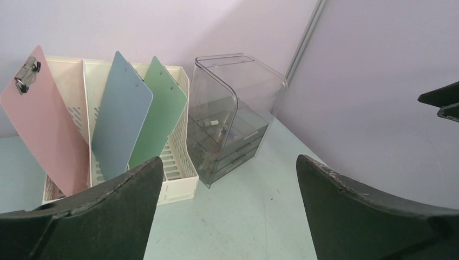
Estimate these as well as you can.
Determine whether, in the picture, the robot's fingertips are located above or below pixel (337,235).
Above
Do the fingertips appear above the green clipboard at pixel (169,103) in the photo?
No
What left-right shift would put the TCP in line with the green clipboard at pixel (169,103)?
Left by 13.5 centimeters
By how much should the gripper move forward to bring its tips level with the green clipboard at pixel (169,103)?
30.2 centimeters
